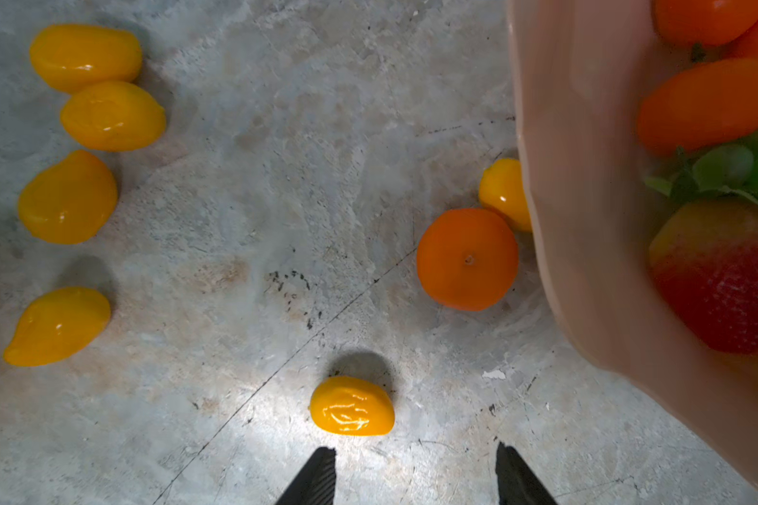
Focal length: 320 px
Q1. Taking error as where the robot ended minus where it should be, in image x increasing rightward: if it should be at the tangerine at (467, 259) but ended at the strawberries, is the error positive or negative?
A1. Positive.

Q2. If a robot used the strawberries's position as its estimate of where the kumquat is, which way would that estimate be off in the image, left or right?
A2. Right.

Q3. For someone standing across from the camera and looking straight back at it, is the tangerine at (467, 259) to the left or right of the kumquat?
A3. Left.

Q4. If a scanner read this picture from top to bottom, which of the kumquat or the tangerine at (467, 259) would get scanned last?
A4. The kumquat.

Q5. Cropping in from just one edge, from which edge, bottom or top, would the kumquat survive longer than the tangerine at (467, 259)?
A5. Top.

